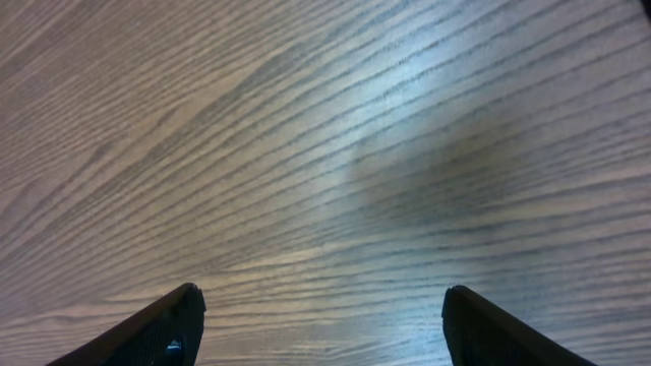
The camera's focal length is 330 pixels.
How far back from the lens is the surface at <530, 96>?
around 160 mm
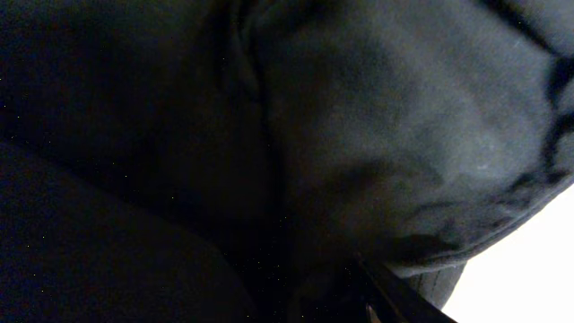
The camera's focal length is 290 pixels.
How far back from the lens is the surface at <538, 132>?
around 134 mm
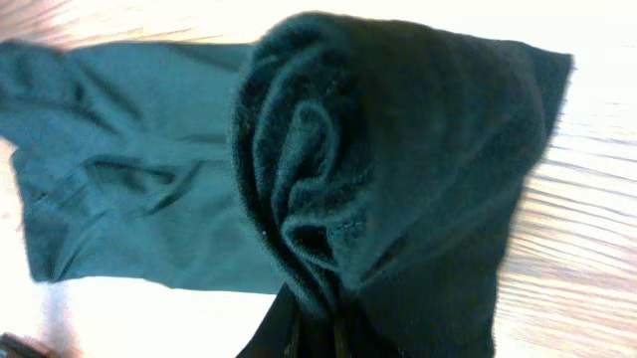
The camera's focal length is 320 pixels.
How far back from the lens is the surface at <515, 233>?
around 190 mm
